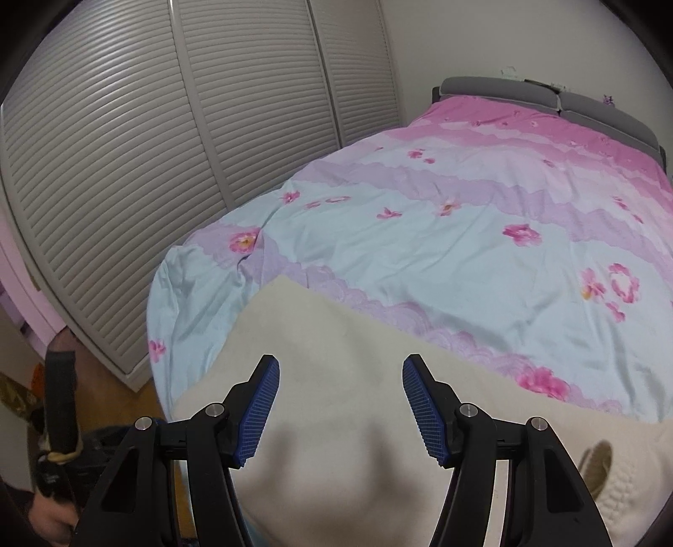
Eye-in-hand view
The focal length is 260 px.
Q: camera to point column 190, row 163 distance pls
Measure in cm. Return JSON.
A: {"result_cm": 88.2}
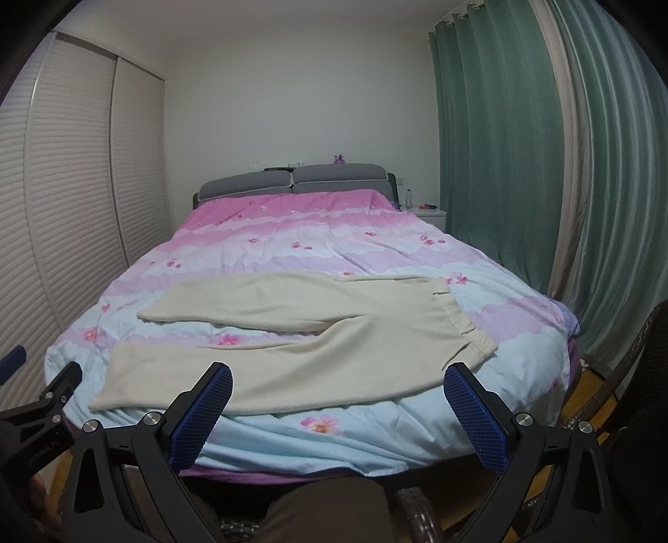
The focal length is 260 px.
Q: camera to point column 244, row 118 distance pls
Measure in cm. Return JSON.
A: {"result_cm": 208.6}
